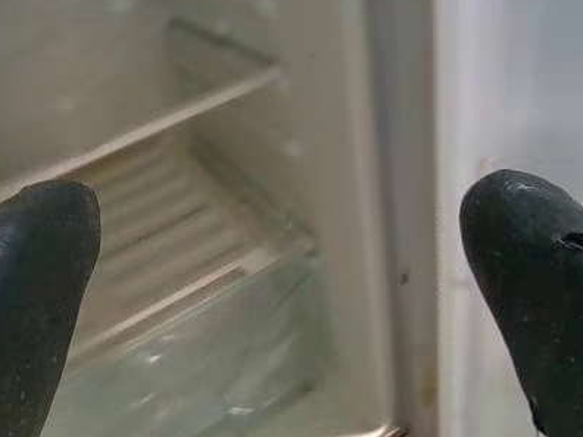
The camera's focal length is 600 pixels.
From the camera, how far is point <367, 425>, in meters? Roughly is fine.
0.67 meters
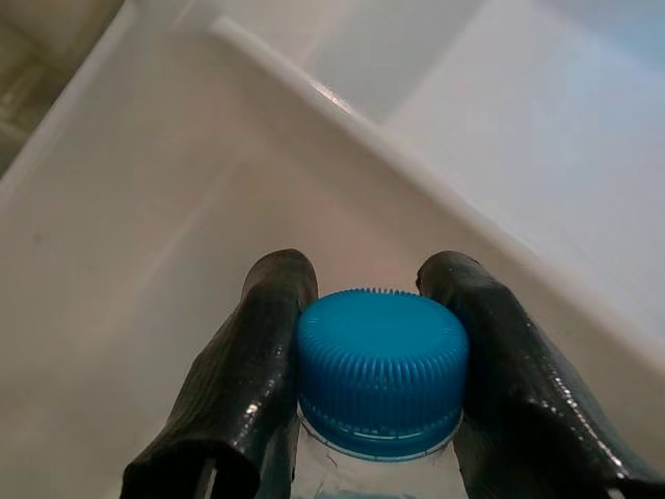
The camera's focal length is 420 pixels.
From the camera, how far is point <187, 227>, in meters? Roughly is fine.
0.23 meters
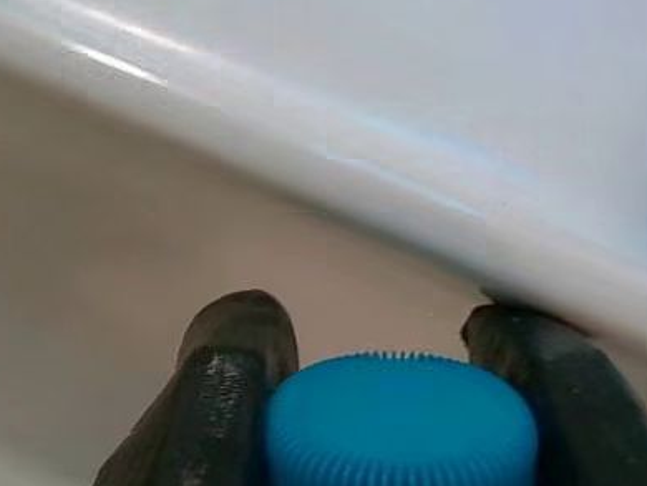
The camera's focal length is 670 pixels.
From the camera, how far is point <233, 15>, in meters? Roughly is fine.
0.15 meters
